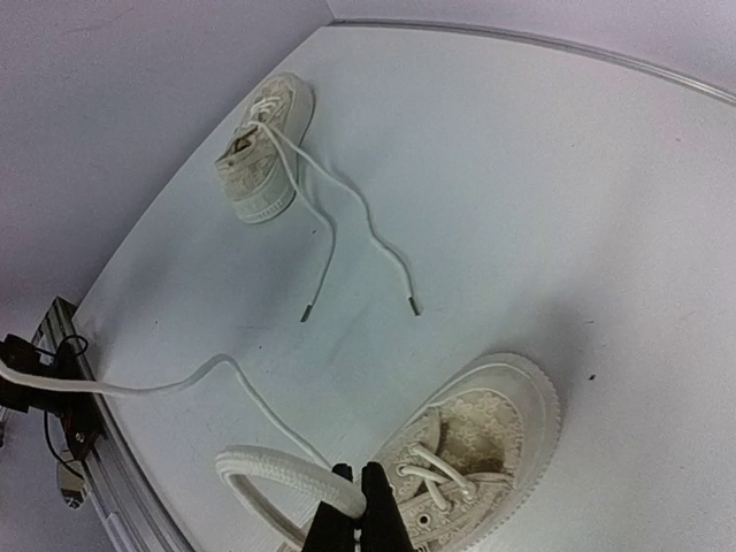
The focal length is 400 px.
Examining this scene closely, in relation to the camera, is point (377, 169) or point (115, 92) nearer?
point (377, 169)

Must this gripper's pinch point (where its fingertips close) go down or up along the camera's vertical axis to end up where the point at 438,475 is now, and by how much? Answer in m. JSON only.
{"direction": "down", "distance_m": 0.069}

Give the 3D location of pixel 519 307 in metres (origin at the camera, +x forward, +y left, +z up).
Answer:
(0.297, -0.126, -0.024)

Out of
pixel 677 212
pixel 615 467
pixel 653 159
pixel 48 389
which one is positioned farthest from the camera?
pixel 48 389

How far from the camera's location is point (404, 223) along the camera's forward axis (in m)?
0.375

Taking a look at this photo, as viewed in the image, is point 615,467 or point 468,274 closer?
point 615,467

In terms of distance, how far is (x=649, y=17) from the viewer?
333 mm

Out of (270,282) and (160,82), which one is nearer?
(270,282)

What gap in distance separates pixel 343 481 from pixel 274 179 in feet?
1.264

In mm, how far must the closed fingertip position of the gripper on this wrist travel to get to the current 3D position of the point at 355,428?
221

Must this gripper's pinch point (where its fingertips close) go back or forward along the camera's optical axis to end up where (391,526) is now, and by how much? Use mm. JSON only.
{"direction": "back", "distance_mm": 26}

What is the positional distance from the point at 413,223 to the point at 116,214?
1.647 feet

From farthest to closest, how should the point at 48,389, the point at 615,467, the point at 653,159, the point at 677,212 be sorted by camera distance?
the point at 48,389
the point at 653,159
the point at 677,212
the point at 615,467

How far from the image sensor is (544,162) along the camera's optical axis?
13.60 inches

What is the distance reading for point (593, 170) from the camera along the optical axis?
0.321 metres

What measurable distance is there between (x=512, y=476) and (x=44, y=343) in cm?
70.6

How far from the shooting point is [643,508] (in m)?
0.192

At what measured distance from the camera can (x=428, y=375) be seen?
0.301 metres

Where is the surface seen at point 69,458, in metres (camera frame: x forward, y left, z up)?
(0.395, 0.390, -0.243)

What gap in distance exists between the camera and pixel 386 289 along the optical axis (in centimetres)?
35.0

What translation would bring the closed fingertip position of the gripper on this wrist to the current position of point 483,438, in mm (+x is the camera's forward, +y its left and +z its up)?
(138, -77, -52)

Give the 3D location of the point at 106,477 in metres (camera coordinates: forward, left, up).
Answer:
(0.359, 0.298, -0.235)

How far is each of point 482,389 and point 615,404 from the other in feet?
0.360

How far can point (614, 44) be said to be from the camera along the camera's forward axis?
1.281ft

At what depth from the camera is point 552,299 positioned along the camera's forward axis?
0.289 metres

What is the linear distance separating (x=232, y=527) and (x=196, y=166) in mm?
512
